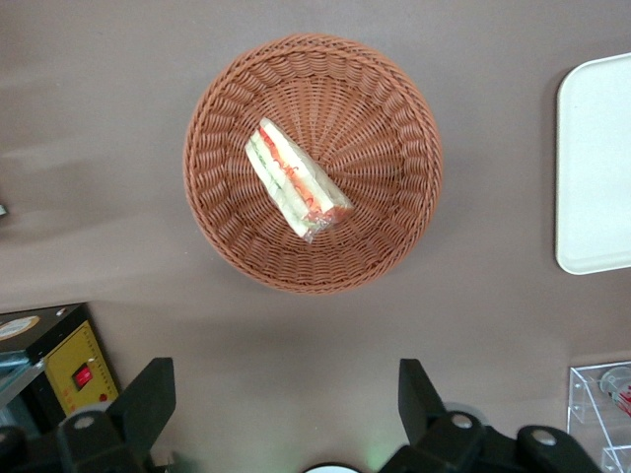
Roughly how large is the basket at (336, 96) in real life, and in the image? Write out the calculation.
Real size: about 28.8 cm
Edge pixels: (312, 34), (312, 293)
Apparent size = 293 - 34 = 259 px
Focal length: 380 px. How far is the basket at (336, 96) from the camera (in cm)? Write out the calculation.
Distance = focal length * real size / apparent size = 380 * 28.8 / 259 = 42.3 cm
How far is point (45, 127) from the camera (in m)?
0.477
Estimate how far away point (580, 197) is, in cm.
48.3
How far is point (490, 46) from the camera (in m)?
0.430
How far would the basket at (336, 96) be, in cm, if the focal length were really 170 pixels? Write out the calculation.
Distance = focal length * real size / apparent size = 170 * 28.8 / 259 = 18.9 cm
